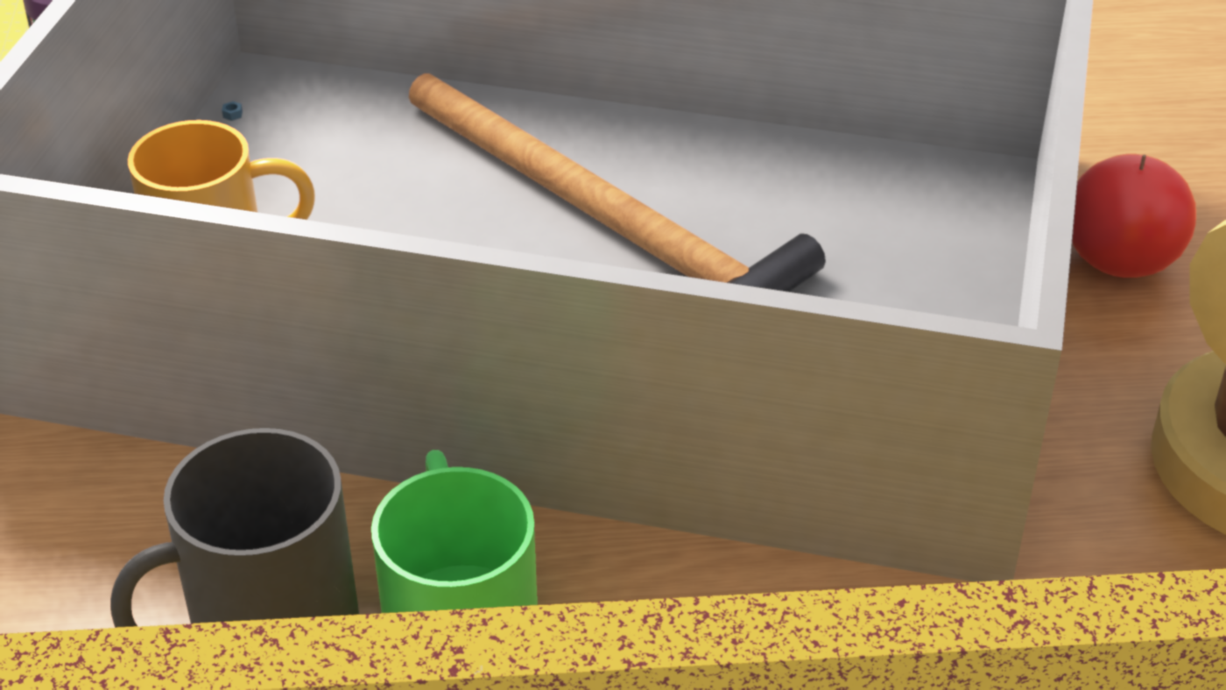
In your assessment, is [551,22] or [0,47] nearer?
[551,22]

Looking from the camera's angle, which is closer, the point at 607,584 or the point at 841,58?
the point at 607,584

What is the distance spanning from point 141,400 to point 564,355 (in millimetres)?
262

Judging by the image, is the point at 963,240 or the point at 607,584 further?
the point at 963,240

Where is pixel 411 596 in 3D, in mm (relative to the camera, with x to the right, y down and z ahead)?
(-98, 122, 926)

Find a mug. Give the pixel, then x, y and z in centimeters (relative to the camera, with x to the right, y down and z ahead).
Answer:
(454, 542), at (-8.4, 10.4, 100.7)

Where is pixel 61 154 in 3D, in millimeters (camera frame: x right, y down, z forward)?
(-331, -114, 1144)

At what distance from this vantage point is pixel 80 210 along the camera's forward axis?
989 millimetres

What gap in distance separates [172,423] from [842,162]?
19.14 inches

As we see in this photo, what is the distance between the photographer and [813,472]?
3.249 feet

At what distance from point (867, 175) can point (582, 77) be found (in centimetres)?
21.3

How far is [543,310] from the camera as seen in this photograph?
0.959 meters

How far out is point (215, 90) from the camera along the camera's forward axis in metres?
1.355

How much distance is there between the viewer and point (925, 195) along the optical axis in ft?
4.145

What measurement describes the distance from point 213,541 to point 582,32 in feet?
1.634

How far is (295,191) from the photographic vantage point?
126.7 cm

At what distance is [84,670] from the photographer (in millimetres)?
426

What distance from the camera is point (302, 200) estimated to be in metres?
1.190
